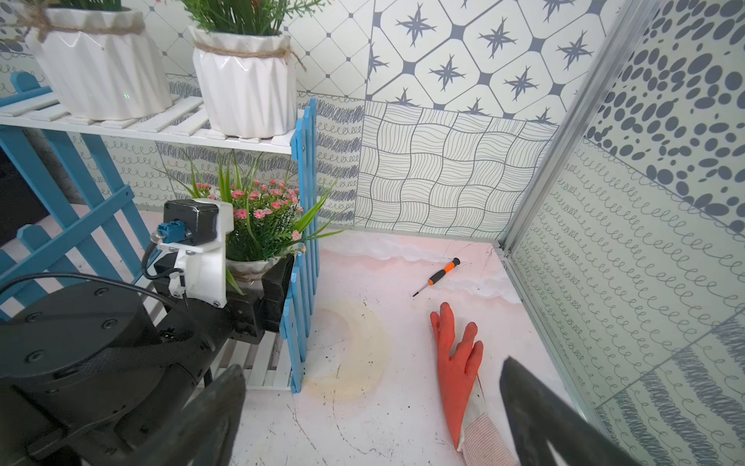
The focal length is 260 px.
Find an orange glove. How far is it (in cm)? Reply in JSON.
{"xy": [459, 367], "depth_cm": 37.1}
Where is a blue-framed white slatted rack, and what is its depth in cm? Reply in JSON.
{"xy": [270, 363], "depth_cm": 35.6}
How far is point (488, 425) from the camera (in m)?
0.33
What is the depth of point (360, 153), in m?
0.54
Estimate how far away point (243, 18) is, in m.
0.21
